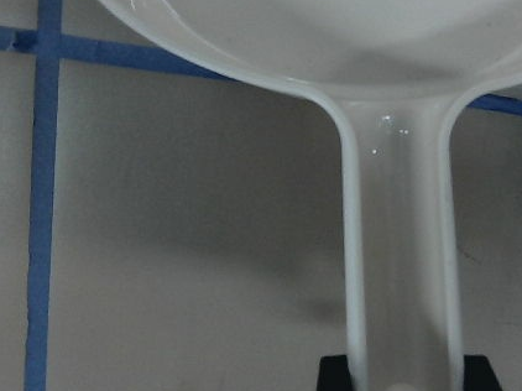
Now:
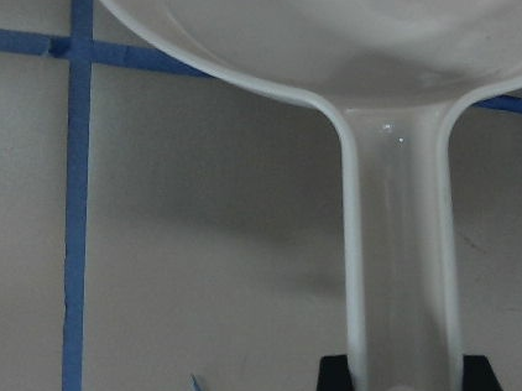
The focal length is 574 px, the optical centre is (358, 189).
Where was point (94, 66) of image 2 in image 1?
[63, 61]
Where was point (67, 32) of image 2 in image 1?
[34, 26]
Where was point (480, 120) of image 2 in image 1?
[477, 123]
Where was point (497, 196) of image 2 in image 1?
[493, 202]
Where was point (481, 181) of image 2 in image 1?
[476, 187]
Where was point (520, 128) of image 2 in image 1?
[517, 130]
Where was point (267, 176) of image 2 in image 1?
[249, 181]
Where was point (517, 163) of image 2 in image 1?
[514, 168]
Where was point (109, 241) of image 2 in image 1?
[77, 251]
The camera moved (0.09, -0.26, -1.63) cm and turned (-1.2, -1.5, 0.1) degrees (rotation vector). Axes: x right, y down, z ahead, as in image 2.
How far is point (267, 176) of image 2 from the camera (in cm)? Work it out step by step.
In image 1: (249, 181)
Lens distortion: small
With the camera's turn undone = (249, 181) rotated by (1.2, 1.5, -0.1) degrees = (264, 169)
Parallax in y = 169 - 176 = -7 px, too small to triangulate
Depth ≈ 26.6 cm
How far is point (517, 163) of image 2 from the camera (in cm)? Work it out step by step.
In image 1: (514, 168)
Lens distortion: small
With the camera's turn undone = (514, 168) rotated by (1.2, 1.5, -0.1) degrees = (530, 155)
Parallax in x = 530 - 517 = 13 px
Pixels from centre = 530 - 358 = 172 px
Depth = (focal length × move right - pixels from centre × move ahead) / parallax = (574 × 0.09 - 172 × (-1.63)) / 13 = (51.66 - (-280.36)) / 13 = 332.02 / 13 = 25.5 cm
